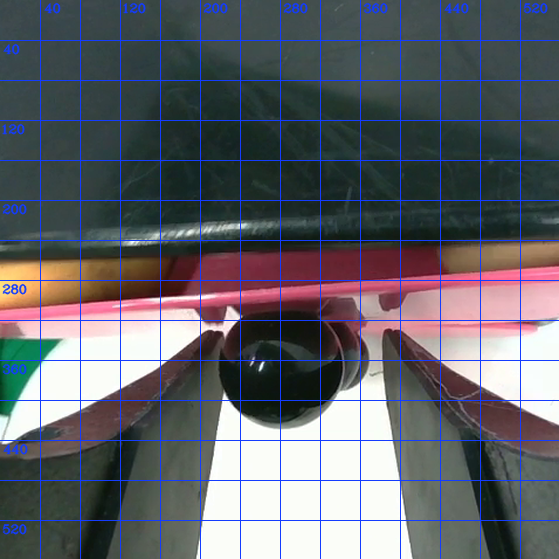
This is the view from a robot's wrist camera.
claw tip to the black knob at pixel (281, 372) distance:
3.4 centimetres
